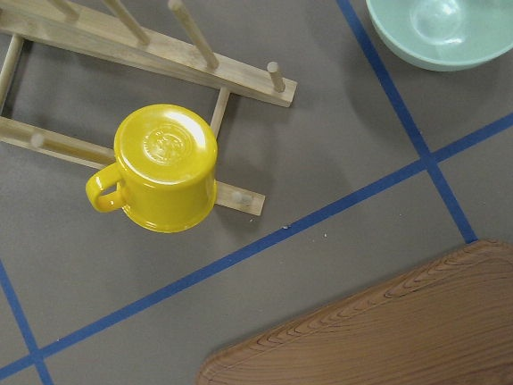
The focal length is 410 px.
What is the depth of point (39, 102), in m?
0.40
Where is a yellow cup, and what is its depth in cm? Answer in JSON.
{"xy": [161, 174], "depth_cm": 26.4}
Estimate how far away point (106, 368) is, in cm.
37.8
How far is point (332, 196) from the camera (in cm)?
36.3
